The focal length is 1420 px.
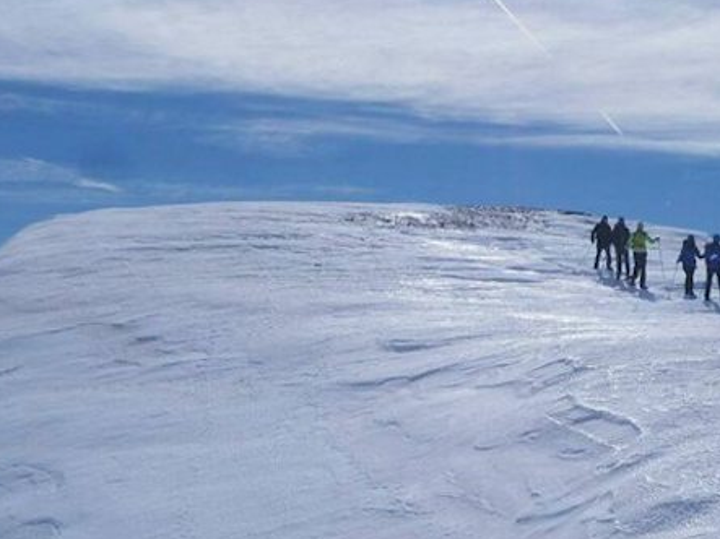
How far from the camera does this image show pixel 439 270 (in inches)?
1241

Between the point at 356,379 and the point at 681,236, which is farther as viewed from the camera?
the point at 681,236

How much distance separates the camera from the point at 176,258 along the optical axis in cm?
3300

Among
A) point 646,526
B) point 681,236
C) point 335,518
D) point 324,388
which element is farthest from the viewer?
point 681,236

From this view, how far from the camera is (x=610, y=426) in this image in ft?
50.3

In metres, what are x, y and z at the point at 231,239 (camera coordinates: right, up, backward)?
(-3.21, 0.75, -36.36)

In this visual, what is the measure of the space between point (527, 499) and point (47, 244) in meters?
24.1

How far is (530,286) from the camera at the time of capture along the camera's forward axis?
29.5 metres

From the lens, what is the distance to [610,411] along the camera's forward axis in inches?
624

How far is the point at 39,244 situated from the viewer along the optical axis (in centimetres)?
3589

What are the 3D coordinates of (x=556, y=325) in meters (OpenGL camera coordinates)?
(3.17, -0.90, -22.74)

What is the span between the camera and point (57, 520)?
15.9 metres

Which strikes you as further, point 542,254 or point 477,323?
point 542,254

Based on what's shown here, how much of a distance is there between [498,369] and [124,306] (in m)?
9.84

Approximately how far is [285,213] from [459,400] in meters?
25.9

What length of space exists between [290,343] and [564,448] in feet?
28.2

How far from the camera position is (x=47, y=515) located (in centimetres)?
1608

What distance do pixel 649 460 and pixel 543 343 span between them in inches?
270

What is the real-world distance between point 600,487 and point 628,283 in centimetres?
1813

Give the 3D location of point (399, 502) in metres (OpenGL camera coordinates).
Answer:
(0.40, -2.37, -14.39)

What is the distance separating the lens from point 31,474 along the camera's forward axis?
17552 millimetres

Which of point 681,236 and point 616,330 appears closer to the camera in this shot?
point 616,330

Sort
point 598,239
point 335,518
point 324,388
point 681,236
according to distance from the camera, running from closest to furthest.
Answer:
1. point 335,518
2. point 324,388
3. point 598,239
4. point 681,236
